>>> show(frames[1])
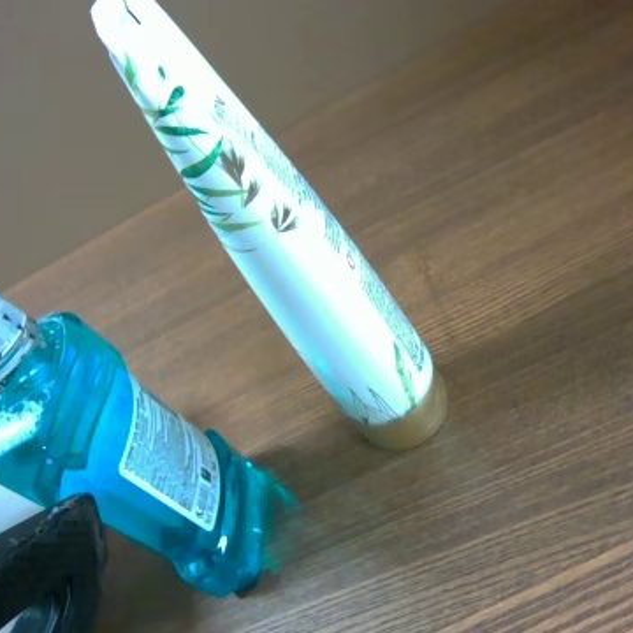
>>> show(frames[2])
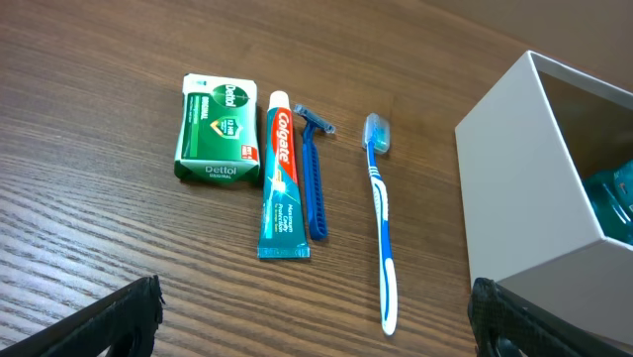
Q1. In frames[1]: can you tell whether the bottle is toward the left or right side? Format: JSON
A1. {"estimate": "left"}

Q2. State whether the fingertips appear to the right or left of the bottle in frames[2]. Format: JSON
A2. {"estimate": "left"}

